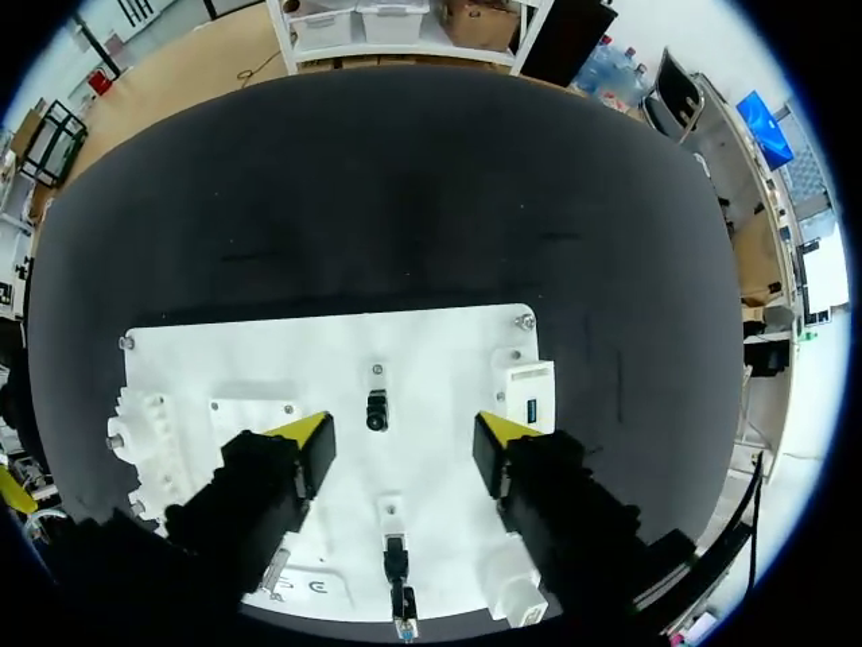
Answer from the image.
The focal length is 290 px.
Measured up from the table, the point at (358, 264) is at 0 millimetres.
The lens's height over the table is 155 millimetres.
